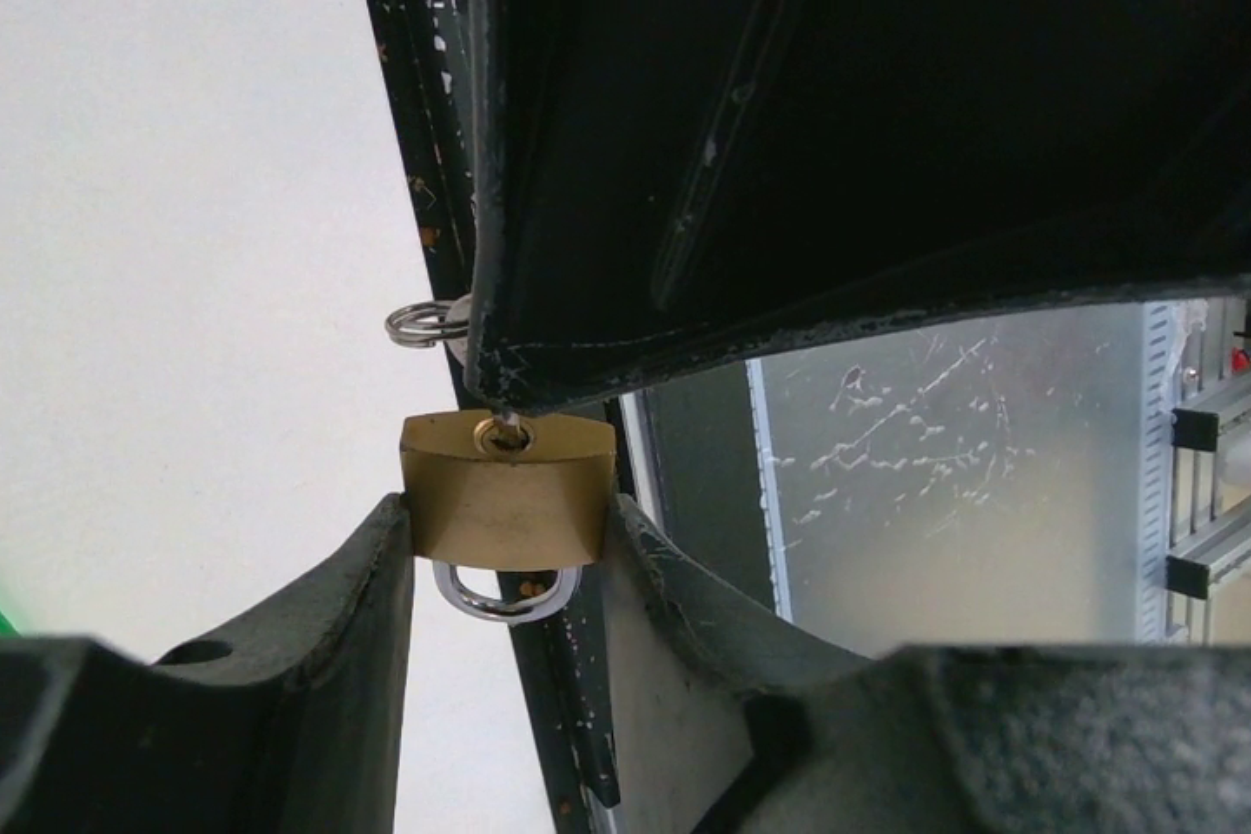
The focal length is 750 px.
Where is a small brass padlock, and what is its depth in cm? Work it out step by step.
Location: (506, 482)
Edge pixels: (404, 485), (609, 498)
Size in the image = sqrt((609 - 404)**2 + (498 - 485)**2) = 205 px
True size ~ 3.6 cm
Depth = focal length * true size / size in the image = 750 * 3.6 / 205 = 13.2 cm
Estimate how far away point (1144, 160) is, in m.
0.061
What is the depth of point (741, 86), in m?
0.067
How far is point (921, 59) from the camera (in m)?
0.061
